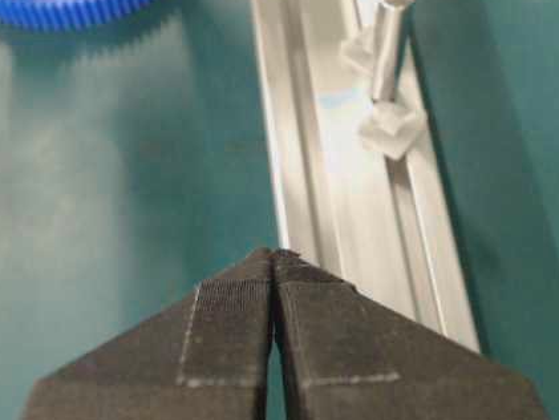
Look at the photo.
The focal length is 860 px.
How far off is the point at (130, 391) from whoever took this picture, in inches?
The depth is 3.5 inches.

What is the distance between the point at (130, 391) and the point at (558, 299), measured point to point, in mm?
Just about 253 millimeters.

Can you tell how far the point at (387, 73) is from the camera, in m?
0.312 meters from the camera.

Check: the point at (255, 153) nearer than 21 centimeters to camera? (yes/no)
no

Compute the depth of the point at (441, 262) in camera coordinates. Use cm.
30.3 centimeters.

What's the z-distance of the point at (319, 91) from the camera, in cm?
Looks like 34.2 centimeters.

